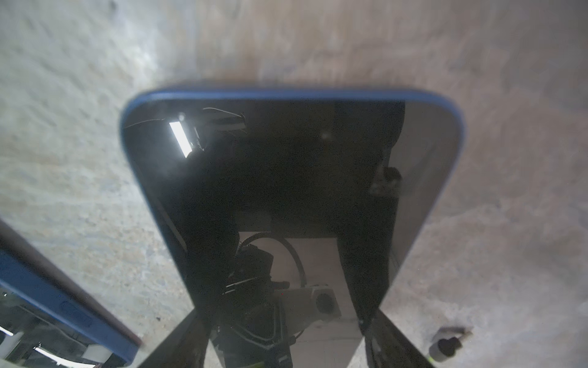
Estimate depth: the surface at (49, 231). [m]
roughly 0.069 metres
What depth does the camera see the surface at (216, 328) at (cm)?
roughly 10.2 centimetres
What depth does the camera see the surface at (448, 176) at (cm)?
roughly 5.5 centimetres
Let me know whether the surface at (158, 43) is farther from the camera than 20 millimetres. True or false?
true
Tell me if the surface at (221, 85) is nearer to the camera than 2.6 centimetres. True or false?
false
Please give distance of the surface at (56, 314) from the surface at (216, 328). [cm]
roughly 6.4 centimetres
